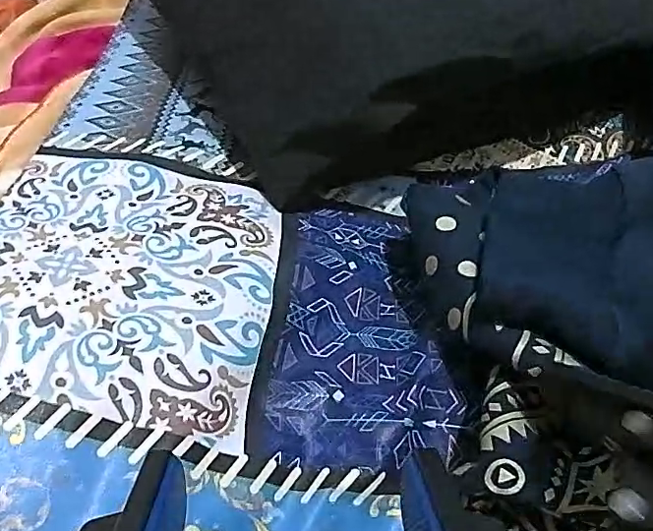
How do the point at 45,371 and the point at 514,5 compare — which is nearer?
the point at 45,371

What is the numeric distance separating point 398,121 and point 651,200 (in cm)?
10.7

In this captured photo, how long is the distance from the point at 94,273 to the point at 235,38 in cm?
12.7

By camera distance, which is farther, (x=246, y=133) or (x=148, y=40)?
(x=148, y=40)

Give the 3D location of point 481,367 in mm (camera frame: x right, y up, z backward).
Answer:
(54, -35, -204)

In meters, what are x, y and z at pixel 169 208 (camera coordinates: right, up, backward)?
(-0.064, 0.024, -0.242)

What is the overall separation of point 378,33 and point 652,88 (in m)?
0.157

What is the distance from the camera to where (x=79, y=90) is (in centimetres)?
30.4

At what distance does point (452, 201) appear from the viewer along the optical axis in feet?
0.733

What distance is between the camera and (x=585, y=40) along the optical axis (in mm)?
253

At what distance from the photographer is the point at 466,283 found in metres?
0.205

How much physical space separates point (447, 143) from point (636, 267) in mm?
111

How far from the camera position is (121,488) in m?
0.160

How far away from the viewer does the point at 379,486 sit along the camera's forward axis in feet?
0.627

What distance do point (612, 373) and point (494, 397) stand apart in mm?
40

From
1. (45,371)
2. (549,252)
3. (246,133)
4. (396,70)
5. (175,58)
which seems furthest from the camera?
(175,58)

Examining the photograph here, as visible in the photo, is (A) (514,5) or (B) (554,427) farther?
(A) (514,5)

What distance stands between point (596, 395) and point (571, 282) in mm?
50

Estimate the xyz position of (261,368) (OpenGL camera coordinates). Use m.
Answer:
(-0.023, -0.036, -0.207)

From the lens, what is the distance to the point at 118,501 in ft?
0.518

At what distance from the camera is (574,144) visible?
30.8 centimetres

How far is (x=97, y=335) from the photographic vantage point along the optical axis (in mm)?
186

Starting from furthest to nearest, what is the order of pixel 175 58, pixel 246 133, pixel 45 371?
pixel 175 58 > pixel 246 133 > pixel 45 371
